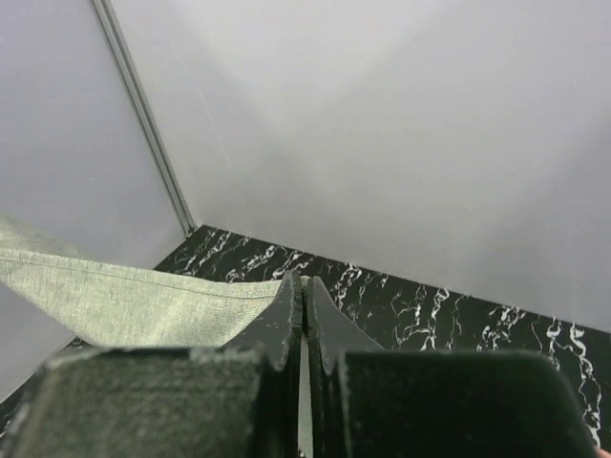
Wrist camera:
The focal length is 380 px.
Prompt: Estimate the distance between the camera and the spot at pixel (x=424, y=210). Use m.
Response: 0.742 m

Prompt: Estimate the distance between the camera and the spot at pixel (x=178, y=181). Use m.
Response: 1.075 m

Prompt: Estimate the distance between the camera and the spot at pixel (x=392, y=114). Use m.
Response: 0.650 m

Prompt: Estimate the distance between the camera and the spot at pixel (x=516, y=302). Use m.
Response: 0.776 m

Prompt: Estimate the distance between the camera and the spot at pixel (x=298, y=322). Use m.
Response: 0.095 m

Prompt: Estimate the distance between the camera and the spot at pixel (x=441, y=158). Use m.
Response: 0.659 m

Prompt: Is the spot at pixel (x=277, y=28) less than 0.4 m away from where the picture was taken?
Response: no

